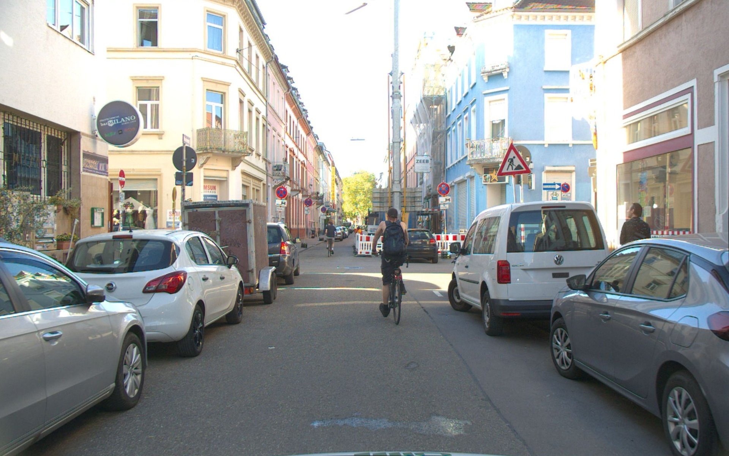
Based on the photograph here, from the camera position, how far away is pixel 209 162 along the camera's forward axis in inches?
1133

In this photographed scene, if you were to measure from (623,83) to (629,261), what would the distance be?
9.70m

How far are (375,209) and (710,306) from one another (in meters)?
35.7

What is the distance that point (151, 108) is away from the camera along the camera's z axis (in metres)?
28.5

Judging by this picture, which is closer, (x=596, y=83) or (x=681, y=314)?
(x=681, y=314)

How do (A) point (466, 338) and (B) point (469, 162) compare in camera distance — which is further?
(B) point (469, 162)

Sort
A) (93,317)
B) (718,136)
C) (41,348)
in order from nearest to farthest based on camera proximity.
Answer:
(41,348), (93,317), (718,136)

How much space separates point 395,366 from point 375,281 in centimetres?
1020

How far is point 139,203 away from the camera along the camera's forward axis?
33.5 meters

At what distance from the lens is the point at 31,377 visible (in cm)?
355

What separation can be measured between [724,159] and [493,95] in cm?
2005

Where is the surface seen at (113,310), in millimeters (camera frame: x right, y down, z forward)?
(-2083, 666, 4974)

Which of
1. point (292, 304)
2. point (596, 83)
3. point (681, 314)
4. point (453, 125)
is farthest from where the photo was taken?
point (453, 125)

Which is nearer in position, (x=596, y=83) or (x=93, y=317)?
(x=93, y=317)

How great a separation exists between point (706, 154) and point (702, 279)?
7.40 metres

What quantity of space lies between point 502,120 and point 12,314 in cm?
2825

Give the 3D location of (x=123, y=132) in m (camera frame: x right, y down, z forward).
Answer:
(-5.53, -1.96, 13.71)

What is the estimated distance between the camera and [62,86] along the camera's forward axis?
12.4m

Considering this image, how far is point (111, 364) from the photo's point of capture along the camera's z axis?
4651mm

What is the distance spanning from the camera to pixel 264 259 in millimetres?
12792

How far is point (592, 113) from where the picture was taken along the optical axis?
1503 centimetres

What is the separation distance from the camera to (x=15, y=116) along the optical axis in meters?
11.1

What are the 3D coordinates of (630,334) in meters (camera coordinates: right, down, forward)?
(2.02, 0.82, 4.77)
